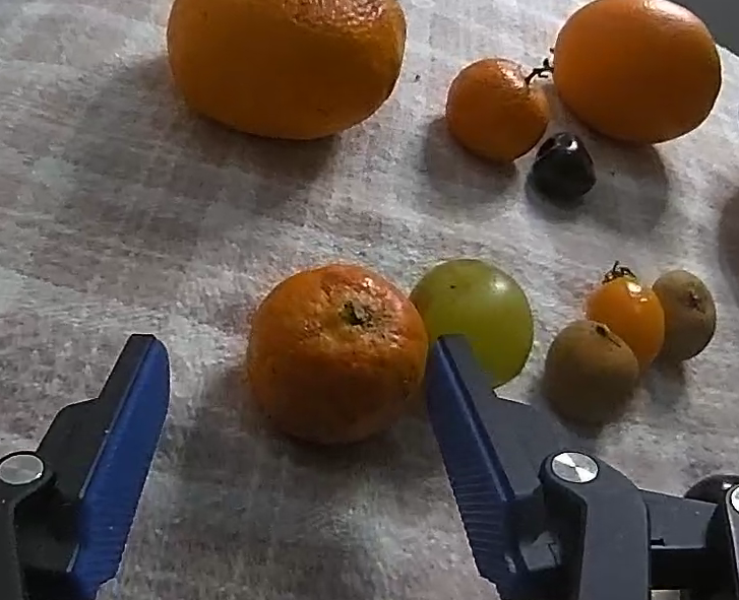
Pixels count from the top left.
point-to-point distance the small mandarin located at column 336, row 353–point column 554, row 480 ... 54 mm
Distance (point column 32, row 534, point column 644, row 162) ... 262 mm
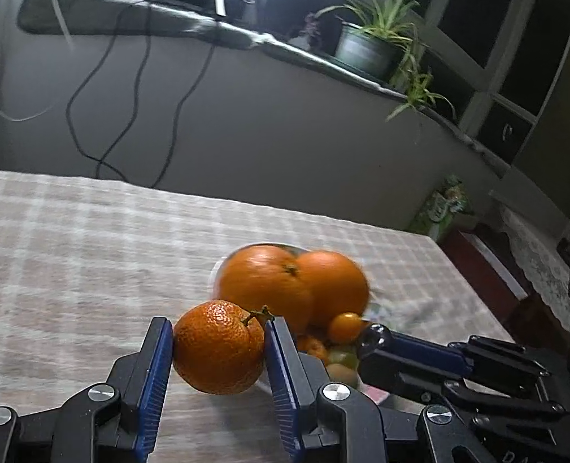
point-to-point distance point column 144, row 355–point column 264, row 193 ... 711 mm
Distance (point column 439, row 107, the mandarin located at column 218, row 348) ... 2117 mm
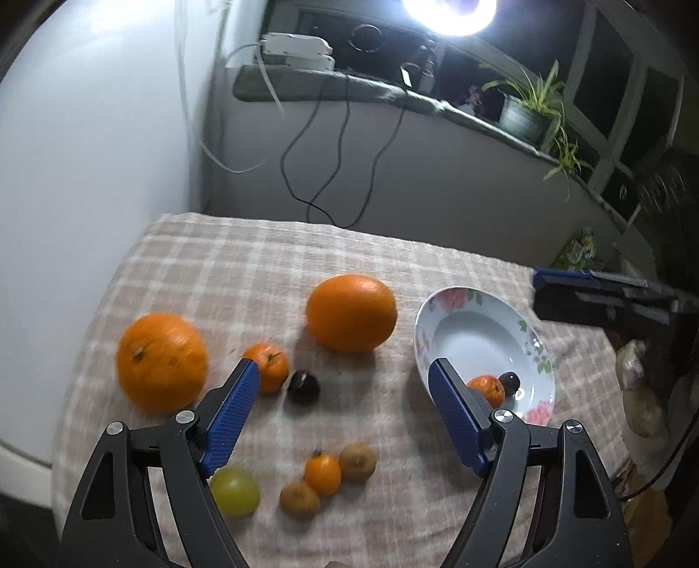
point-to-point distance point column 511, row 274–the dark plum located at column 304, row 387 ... 383 mm
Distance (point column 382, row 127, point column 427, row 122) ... 101 mm
